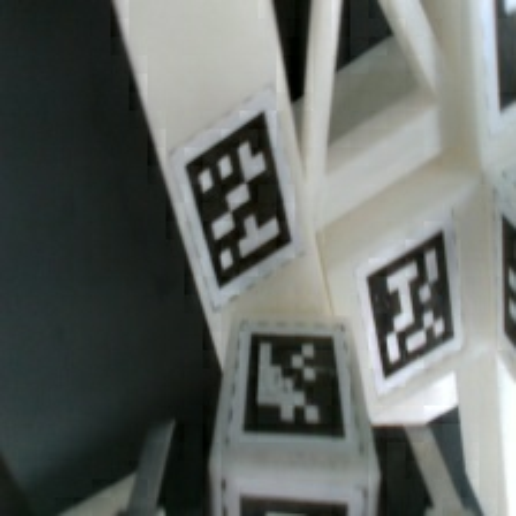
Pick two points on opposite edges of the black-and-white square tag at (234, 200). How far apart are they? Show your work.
Real span ≈ 2.5 cm
Edges: (186, 212), (292, 187)
Apparent span = √((292 − 186)² + (212 − 187)²) = 109 px
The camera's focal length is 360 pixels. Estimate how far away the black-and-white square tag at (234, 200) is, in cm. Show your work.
Distance from the camera = focal length × real span / apparent span = 360 × 2.5 / 109 = 8.3 cm
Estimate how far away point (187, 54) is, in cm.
7.7
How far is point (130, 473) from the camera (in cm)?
23.1
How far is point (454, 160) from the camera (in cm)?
9.0
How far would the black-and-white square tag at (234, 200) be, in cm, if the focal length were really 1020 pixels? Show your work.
Distance from the camera = focal length × real span / apparent span = 1020 × 2.5 / 109 = 23.4 cm
